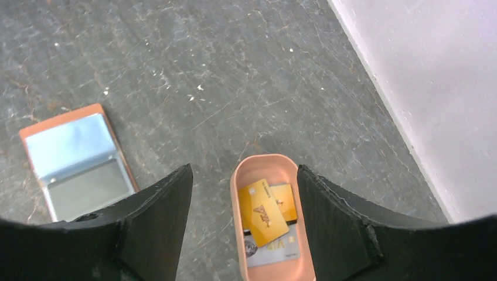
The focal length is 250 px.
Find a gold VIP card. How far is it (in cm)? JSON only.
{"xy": [263, 219], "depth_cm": 36.8}
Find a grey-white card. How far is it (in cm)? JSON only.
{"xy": [280, 251], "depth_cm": 36.7}
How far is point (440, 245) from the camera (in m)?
0.044
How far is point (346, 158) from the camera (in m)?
0.453
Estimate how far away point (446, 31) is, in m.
0.408
